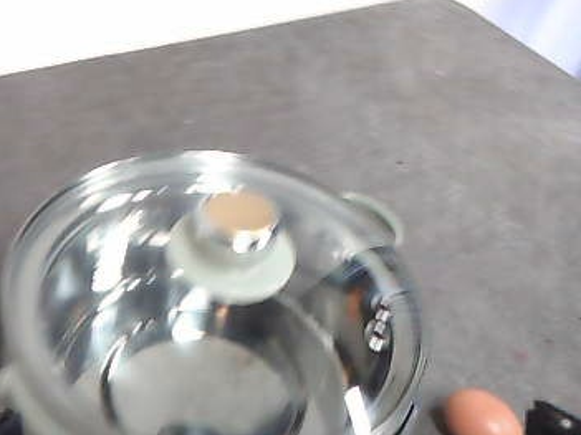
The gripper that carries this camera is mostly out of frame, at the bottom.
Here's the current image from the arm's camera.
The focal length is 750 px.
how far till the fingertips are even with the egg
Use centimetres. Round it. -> About 35 centimetres
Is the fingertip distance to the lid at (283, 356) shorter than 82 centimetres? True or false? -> True
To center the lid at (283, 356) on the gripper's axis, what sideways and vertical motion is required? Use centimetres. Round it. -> 1 centimetre right, 17 centimetres down
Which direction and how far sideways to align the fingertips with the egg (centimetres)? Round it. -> 15 centimetres right
